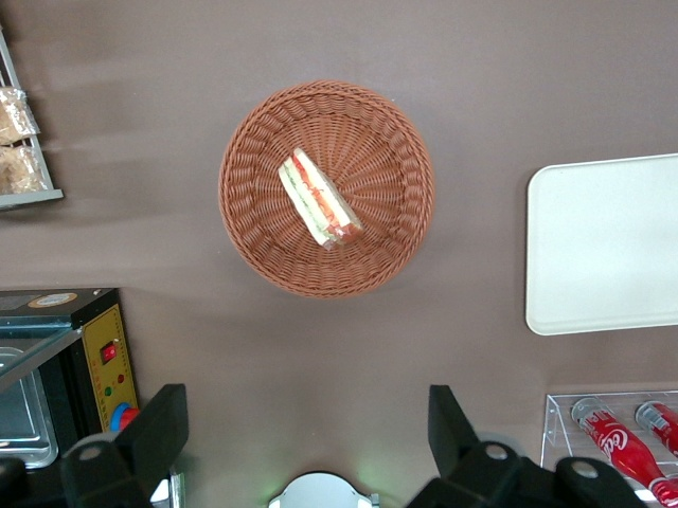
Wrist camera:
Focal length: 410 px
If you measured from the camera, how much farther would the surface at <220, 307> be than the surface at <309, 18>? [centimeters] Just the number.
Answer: 11.1
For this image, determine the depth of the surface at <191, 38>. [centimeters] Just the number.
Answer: 56.2
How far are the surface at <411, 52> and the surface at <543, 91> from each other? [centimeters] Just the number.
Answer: 19.3
